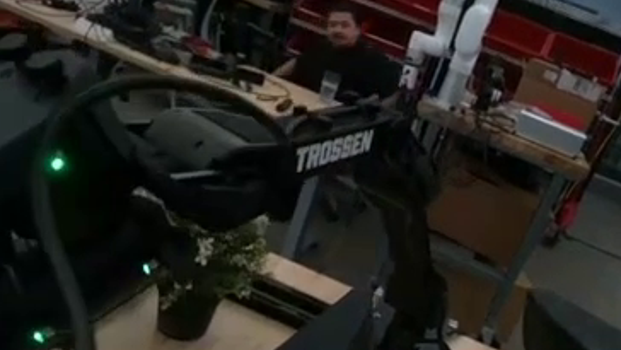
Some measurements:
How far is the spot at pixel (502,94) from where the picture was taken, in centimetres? 266.7 centimetres.
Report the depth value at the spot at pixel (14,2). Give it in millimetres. 2755 millimetres.
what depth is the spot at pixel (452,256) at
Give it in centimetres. 255.3 centimetres.
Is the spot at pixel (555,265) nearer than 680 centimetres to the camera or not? Yes.
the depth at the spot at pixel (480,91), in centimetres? 269.1 centimetres.
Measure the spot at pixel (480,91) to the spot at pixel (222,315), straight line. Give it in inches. 86.7 inches.
